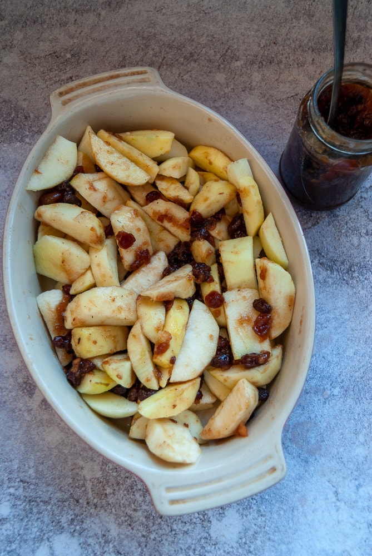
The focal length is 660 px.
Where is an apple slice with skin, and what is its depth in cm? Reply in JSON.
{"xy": [196, 343], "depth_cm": 53.4}
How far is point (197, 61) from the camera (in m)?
0.635
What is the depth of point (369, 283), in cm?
61.4
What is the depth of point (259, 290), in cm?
54.2
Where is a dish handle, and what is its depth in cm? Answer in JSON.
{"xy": [220, 481], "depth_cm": 49.0}
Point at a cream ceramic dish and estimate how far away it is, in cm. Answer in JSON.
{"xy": [33, 341], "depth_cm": 52.2}
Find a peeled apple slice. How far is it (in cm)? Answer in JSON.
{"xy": [172, 441], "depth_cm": 50.8}
